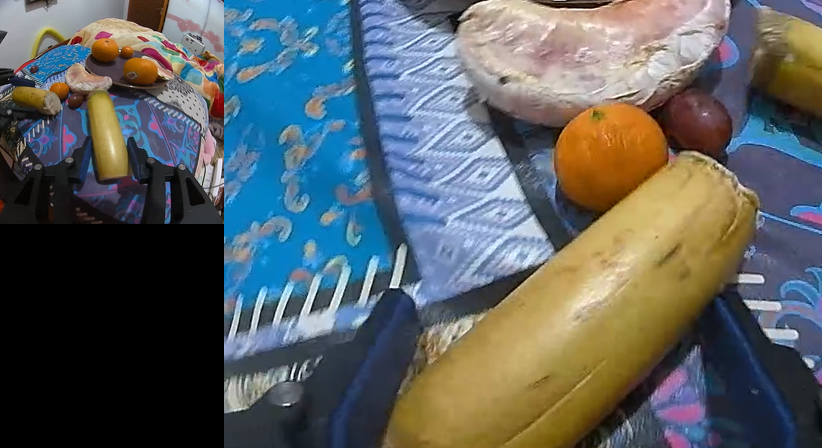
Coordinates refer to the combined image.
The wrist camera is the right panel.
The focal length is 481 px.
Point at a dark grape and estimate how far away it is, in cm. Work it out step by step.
Pixel: (696, 120)
Endpoints: (659, 113), (733, 129)
Span in pixels = sqrt((733 - 659)^2 + (129 - 113)^2) = 76 px
Actual span ≈ 2.5 cm
Distance from the camera = focal length * actual span / span in pixels = 481 * 2.5 / 76 = 15.8 cm
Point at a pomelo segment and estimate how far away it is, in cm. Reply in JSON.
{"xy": [594, 54], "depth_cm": 15.5}
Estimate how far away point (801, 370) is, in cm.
7.7
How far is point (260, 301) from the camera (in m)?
0.126
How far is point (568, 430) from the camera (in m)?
0.091
